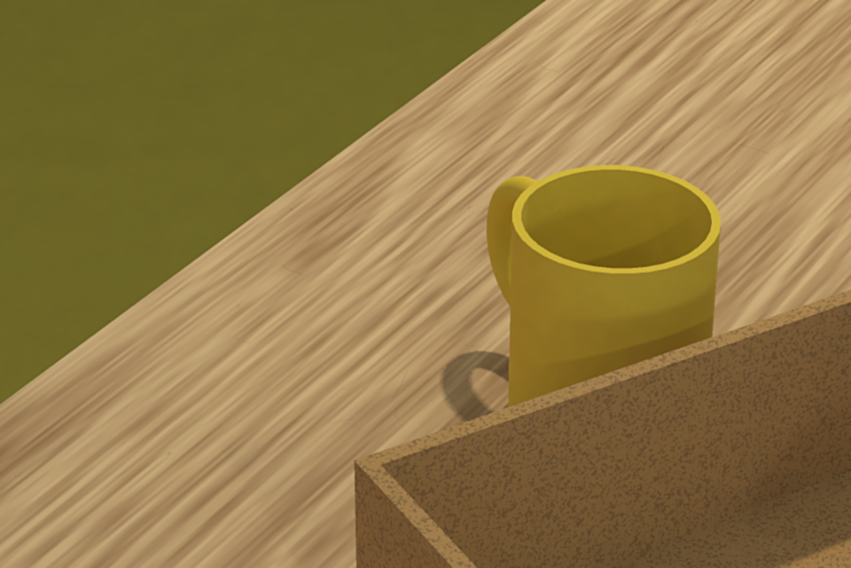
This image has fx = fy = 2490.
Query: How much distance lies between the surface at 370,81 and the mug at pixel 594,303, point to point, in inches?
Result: About 65.2 inches.
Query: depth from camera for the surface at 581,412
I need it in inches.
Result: About 30.4 inches.
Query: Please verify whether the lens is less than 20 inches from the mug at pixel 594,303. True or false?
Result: False.
